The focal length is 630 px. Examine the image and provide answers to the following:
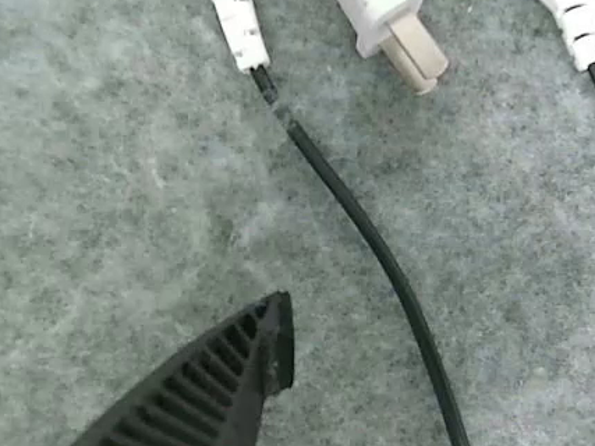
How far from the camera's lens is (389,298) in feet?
0.45

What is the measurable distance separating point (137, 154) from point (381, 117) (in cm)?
5.4

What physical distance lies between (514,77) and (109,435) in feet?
0.38

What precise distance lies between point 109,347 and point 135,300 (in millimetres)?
10

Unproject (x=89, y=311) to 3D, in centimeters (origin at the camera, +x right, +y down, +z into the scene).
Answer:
(-4.1, 1.8, 12.9)

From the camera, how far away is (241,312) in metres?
0.11

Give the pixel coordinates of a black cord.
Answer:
(368, 230)

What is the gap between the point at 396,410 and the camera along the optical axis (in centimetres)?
13.4

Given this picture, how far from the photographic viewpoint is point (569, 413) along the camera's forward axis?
13.8 cm

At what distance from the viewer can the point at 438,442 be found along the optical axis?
0.438ft

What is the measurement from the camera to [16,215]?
13.0 cm

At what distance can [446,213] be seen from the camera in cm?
14.1

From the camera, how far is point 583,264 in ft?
0.47

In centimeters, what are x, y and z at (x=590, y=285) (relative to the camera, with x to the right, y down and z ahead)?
(6.8, 1.5, 14.3)

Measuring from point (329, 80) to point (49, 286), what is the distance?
73 mm
